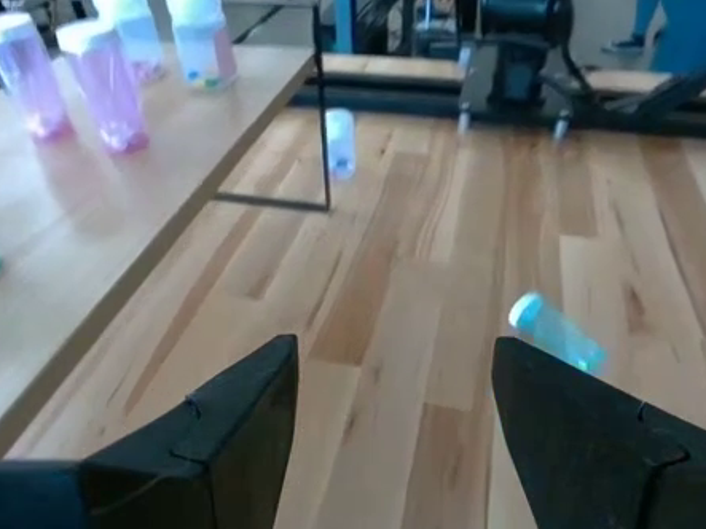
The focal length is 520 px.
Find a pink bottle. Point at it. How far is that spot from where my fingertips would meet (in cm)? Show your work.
Where the fingertips would meet: pixel (406, 362), depth ≈ 11.0 cm
Pink bottle: pixel (7, 34), depth ≈ 25.5 cm
Ahead = object depth − fingertip depth = 25.5 − 11.0 = 14.5 cm
Right of the fingertips ≈ -18.6 cm
Down from the fingertips ≈ -13.8 cm
Straight-line distance = √(ahead² + right² + down²) = √(14.5² + (-18.6)² + (-13.8)²) = 27.3 cm
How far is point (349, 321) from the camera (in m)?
0.38
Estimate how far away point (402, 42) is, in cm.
240.8
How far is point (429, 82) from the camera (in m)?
0.65
